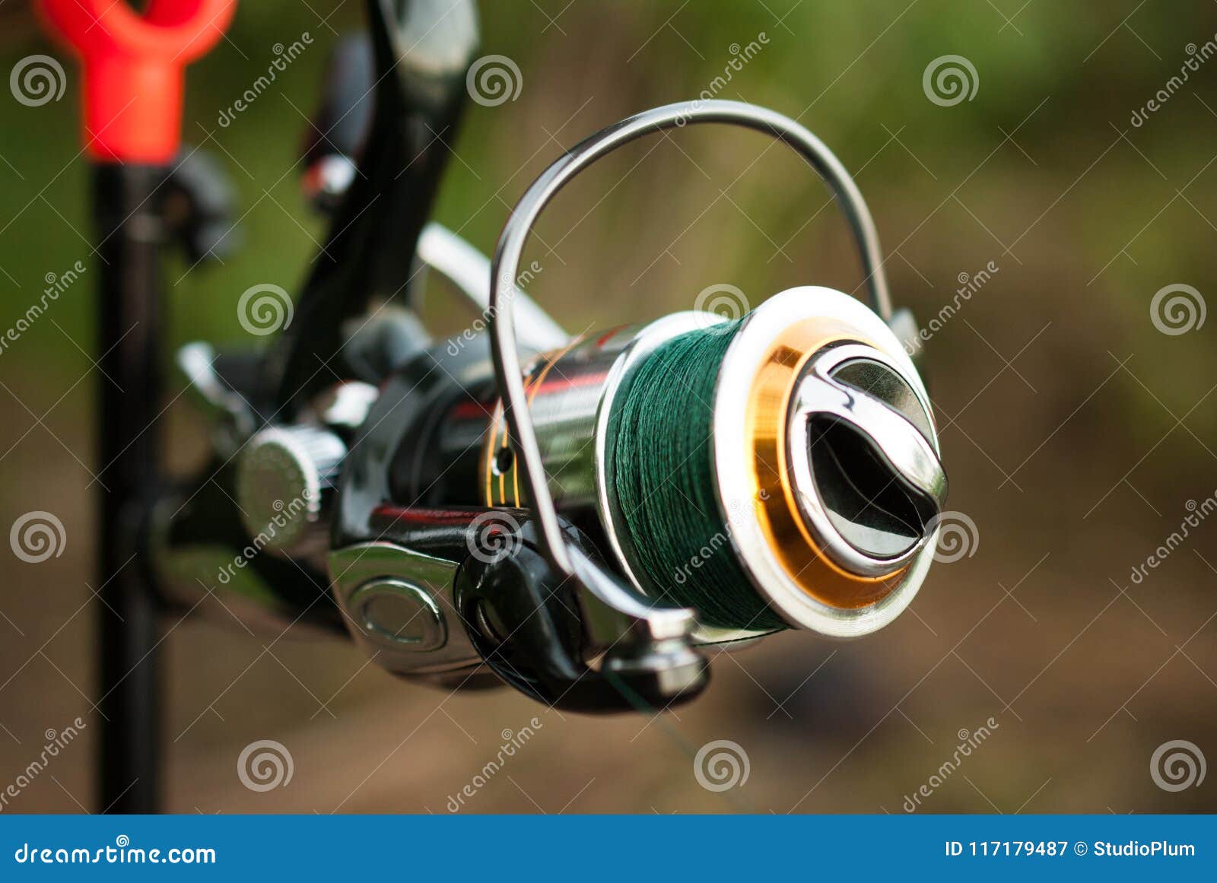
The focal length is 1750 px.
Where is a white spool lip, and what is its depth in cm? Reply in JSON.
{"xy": [741, 454], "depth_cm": 24.0}
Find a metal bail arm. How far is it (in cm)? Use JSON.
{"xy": [526, 224], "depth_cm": 24.8}
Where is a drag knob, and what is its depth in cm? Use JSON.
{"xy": [287, 484], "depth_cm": 29.5}
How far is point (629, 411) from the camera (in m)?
0.26
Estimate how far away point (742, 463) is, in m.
0.24
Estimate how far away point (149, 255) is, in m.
0.40
